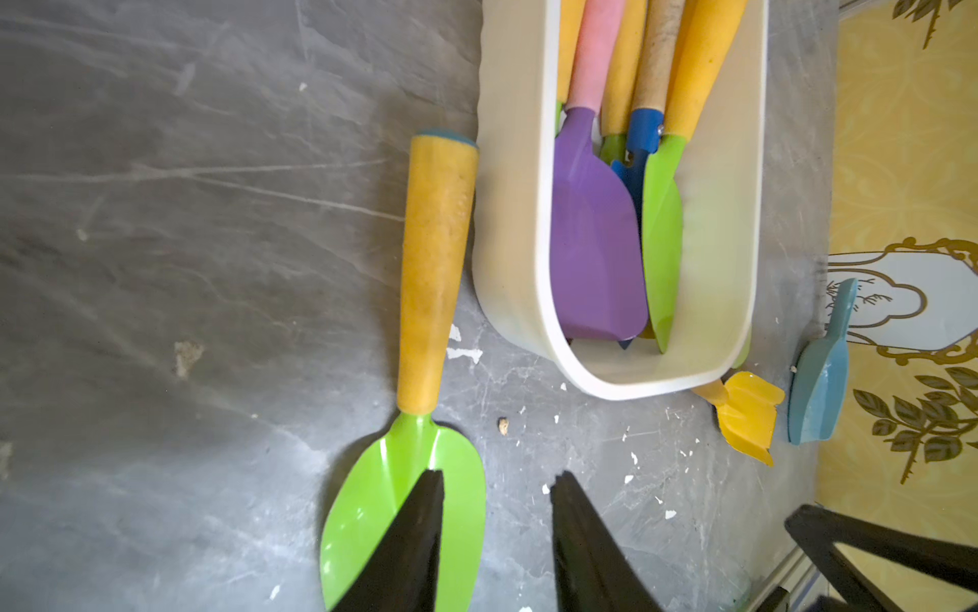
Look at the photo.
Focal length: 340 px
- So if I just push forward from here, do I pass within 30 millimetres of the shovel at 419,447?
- No
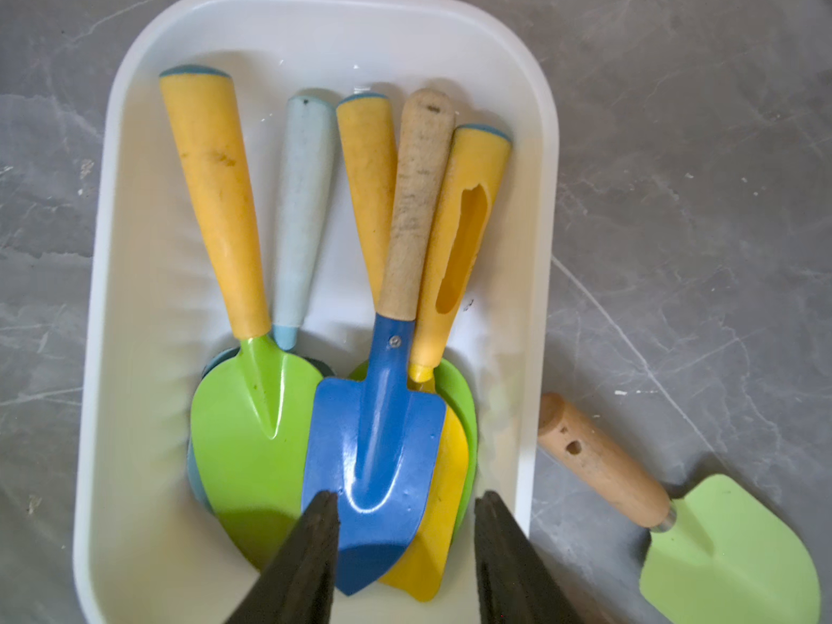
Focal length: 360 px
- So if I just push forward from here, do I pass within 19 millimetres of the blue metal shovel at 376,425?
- No
